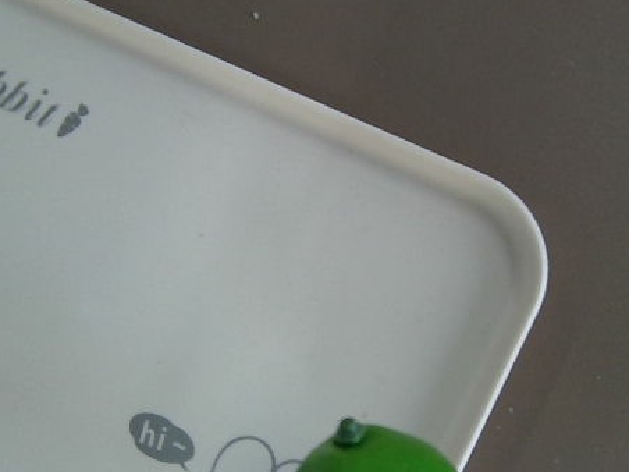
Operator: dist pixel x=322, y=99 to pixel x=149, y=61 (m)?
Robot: I get 0.073 m.
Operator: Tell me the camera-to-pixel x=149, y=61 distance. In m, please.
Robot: It's 0.265 m away.
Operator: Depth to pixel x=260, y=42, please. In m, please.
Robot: It's 0.257 m away.
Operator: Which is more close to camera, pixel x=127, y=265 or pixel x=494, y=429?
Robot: Pixel x=494, y=429 is nearer.
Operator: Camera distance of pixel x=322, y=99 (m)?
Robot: That's 0.249 m.
